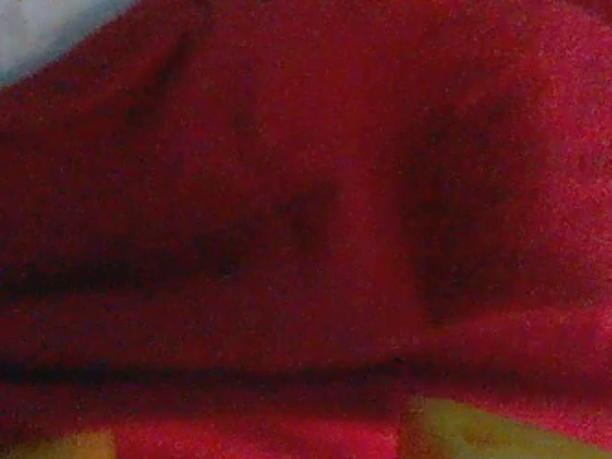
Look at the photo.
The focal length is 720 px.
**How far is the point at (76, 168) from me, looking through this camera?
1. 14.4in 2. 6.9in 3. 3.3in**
3

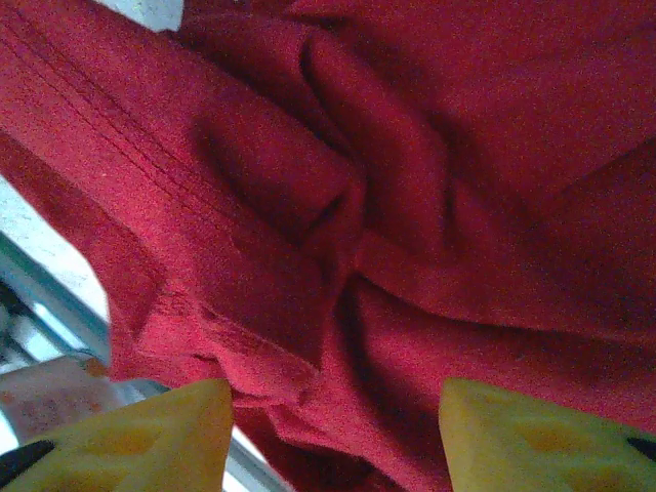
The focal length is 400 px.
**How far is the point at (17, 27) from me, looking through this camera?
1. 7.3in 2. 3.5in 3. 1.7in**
2

